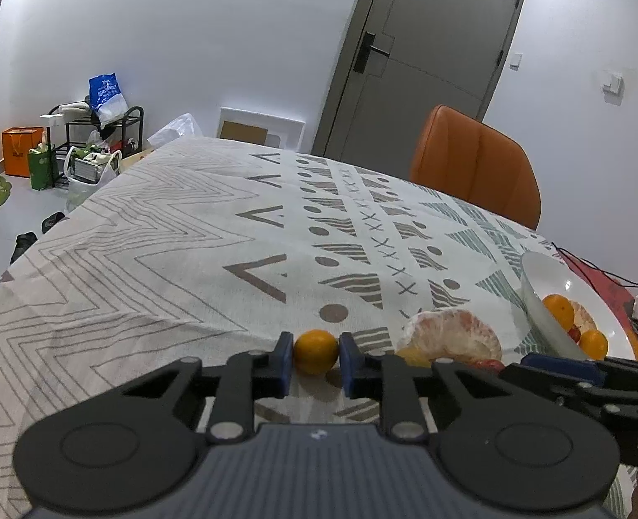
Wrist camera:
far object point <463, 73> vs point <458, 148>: point <463, 73>
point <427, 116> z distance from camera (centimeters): 149.9
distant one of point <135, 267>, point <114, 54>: point <114, 54>
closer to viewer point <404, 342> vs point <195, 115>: point <404, 342>
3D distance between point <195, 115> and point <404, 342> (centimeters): 167.3
